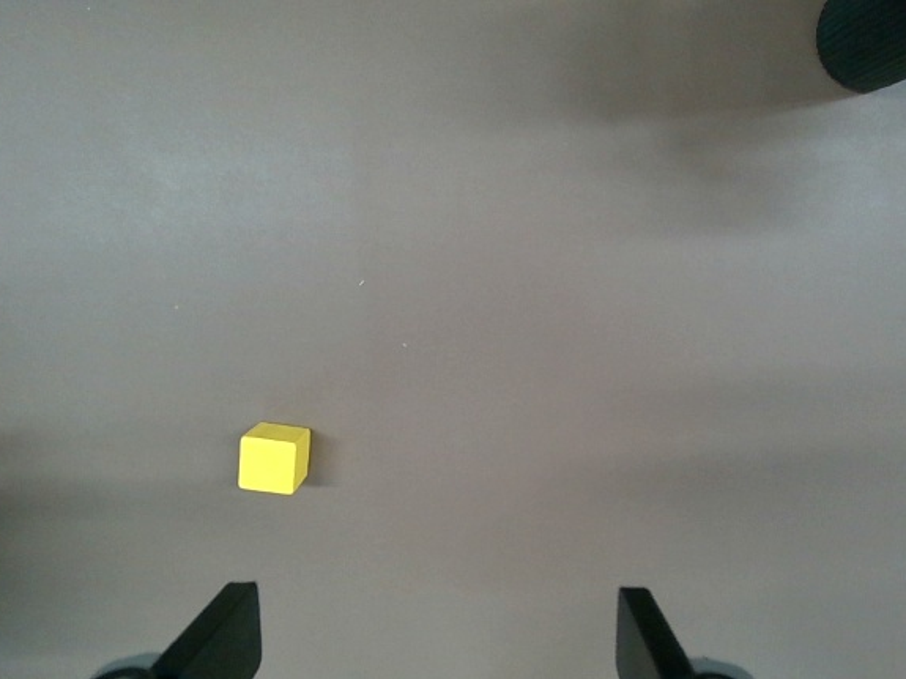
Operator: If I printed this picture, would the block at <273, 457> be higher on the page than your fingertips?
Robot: yes
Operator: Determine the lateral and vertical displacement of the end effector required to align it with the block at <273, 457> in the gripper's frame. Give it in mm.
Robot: left by 172 millimeters and down by 51 millimeters
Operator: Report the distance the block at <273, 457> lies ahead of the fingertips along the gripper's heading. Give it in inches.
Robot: around 14.6 inches
